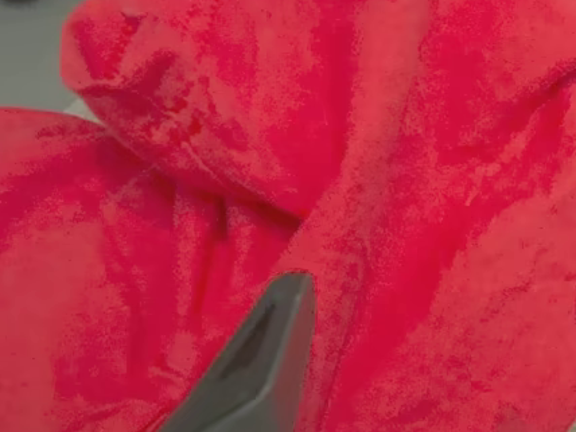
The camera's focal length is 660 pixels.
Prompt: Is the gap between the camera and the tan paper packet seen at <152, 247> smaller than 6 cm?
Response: Not in frame.

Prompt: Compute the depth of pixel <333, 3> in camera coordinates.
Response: 15.6 cm.

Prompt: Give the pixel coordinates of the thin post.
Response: Can't see any thin post.

